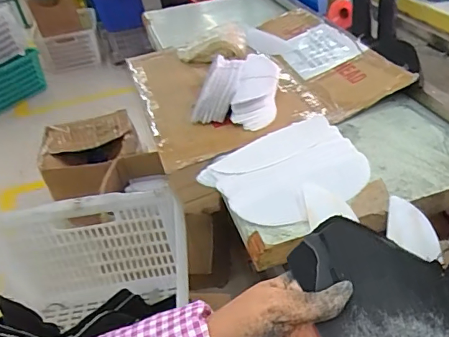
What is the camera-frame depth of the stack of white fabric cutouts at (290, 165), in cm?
67.9
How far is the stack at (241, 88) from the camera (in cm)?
88.8
